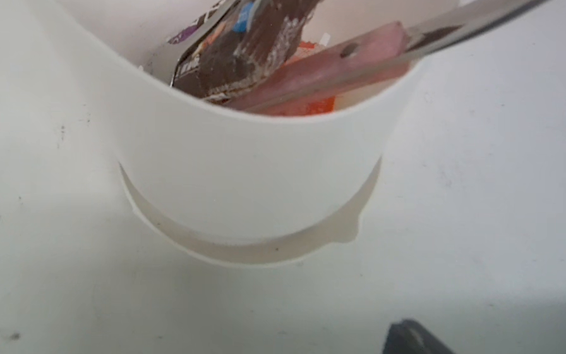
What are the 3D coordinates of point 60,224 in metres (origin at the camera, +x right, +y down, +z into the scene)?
(-0.100, 0.021, 0.180)

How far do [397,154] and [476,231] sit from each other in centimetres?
4.0

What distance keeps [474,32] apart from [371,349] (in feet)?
0.379

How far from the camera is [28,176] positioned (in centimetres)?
18.9

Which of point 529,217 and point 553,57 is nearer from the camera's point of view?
point 529,217

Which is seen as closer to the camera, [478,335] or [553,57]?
[478,335]

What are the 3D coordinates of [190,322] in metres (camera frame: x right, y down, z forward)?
(-0.037, 0.051, 0.168)

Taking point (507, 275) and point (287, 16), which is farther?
point (507, 275)

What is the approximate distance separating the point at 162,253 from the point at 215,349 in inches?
1.56

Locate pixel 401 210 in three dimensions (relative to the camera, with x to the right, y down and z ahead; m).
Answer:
(0.046, 0.011, 0.195)

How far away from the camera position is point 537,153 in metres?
0.212

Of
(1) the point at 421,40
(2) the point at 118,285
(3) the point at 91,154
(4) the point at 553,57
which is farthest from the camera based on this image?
(4) the point at 553,57

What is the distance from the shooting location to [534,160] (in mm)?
211

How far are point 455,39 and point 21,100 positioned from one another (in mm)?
213

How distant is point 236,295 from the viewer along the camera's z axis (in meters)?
0.173

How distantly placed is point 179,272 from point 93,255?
0.126ft

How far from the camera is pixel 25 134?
0.199 meters

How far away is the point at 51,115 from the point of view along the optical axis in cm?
20.5

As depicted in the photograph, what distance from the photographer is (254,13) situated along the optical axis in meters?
0.112

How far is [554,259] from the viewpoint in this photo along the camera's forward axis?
192 mm

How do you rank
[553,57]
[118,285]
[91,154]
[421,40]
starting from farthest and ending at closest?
[553,57], [91,154], [118,285], [421,40]

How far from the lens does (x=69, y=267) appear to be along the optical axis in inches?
6.80

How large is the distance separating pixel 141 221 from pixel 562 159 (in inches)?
7.13
